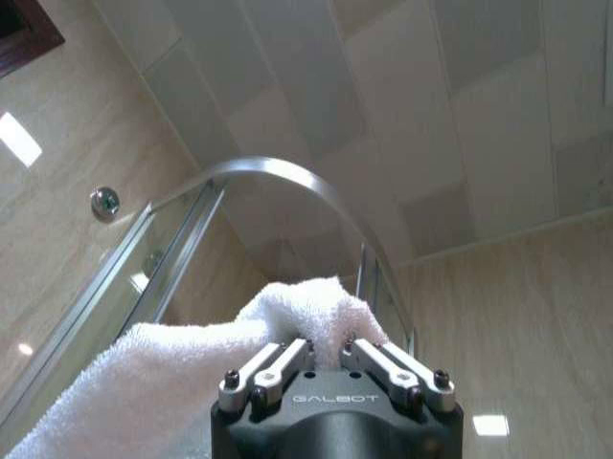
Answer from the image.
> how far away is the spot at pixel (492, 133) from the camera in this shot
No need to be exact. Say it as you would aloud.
Four feet
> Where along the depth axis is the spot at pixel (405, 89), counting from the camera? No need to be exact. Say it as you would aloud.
Four feet
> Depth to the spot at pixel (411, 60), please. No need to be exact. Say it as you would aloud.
Four feet
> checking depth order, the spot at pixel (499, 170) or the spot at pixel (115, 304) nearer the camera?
The spot at pixel (115, 304)
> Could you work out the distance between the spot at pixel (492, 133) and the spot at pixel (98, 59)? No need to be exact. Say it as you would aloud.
Five feet
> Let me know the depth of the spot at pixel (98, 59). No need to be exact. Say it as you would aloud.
Four feet
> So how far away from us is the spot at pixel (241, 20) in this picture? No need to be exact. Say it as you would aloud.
Four feet
